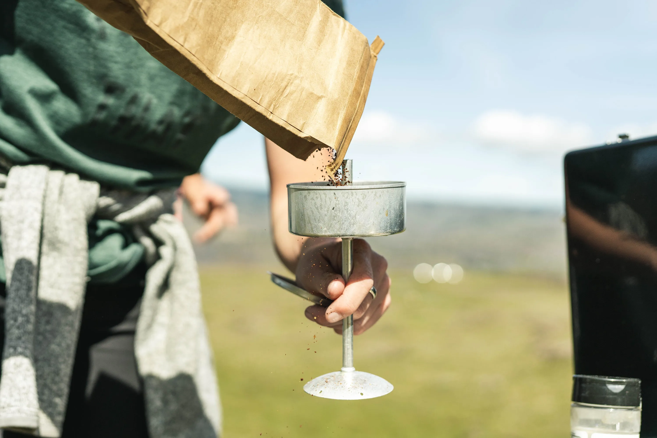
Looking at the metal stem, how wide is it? approx. 0.009 m
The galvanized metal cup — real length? approx. 0.088 m
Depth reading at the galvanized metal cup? approx. 0.614 m
